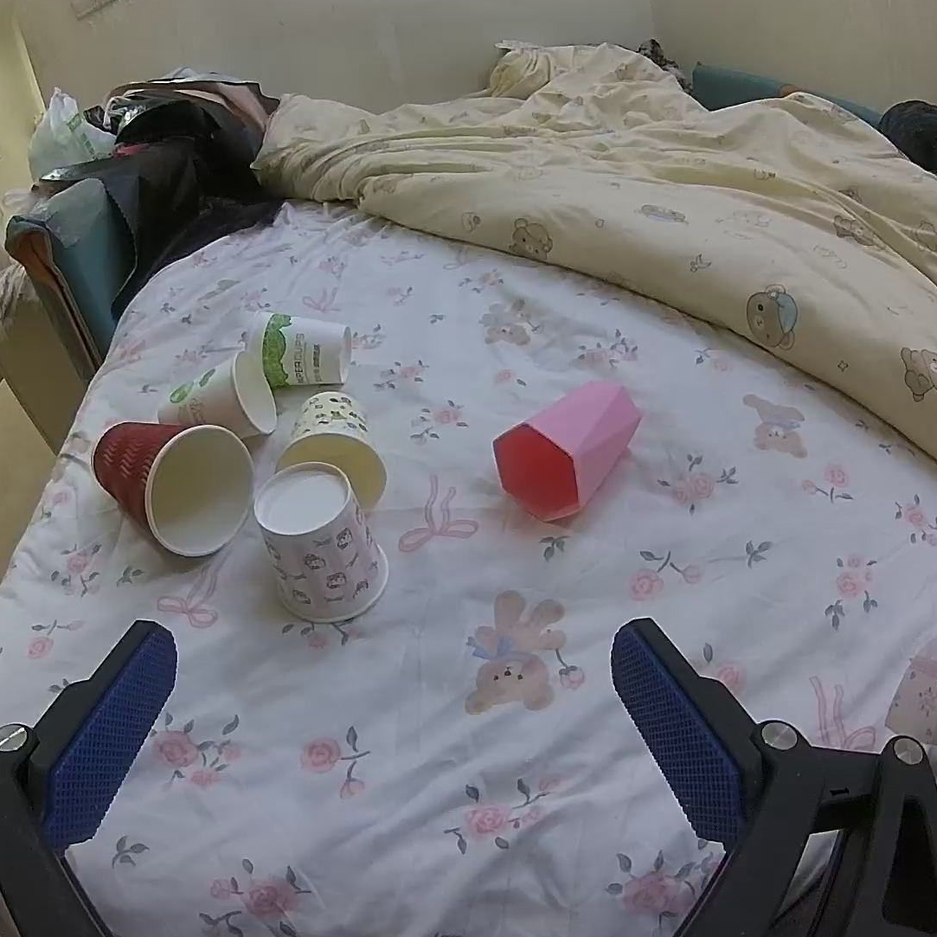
After a pan to centre the red ribbed cup near (123, 458) that goes twice as far as needed, on which side of centre does the red ribbed cup near (123, 458) end up, left or right? Answer in JSON.
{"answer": "right"}
To set a block down between the floral paper cup near (296, 349) and the red ribbed cup near (123, 458) in the image, which side of the floral paper cup near (296, 349) should it go on, right or left? Answer in JSON.
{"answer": "left"}
To tow the floral paper cup near (296, 349) further from the centre of the photo, which side of it should the rope be tied to, right or left? Answer in JSON.
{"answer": "left"}
